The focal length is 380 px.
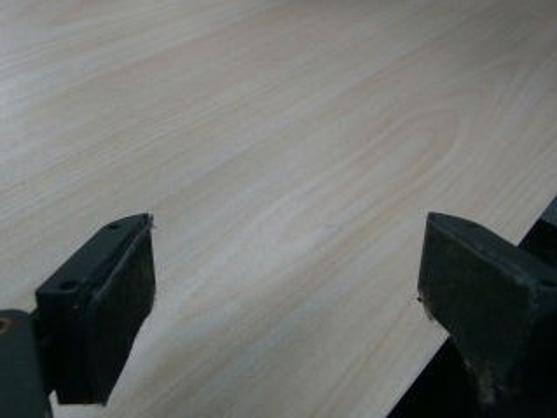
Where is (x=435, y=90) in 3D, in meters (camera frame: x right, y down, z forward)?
(0.090, -0.068, 0.222)

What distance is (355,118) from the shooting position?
197 mm

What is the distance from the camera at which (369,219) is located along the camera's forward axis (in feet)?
0.531

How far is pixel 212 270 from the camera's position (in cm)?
13.7

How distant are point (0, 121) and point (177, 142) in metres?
0.076

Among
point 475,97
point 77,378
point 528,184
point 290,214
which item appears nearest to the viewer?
point 77,378

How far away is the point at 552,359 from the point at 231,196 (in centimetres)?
11.5

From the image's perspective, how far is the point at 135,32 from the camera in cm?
20.7

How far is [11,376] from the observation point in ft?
0.161

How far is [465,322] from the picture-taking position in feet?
0.270

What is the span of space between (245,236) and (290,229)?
1.9cm

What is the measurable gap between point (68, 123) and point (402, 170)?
0.154m

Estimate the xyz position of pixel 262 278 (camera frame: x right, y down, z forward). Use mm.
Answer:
(-6, 26, 139)

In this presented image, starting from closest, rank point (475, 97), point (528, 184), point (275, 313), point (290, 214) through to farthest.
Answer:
point (275, 313) → point (290, 214) → point (528, 184) → point (475, 97)

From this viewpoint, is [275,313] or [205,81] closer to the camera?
[275,313]

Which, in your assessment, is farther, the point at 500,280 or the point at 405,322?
the point at 405,322

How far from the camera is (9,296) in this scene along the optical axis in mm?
119

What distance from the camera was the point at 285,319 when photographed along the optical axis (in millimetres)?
132

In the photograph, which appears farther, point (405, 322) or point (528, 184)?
point (528, 184)

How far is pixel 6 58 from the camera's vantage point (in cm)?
17.9

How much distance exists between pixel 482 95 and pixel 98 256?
23.1 centimetres

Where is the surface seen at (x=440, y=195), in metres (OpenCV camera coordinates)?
(0.074, -0.006, 0.177)

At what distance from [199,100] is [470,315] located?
151 mm
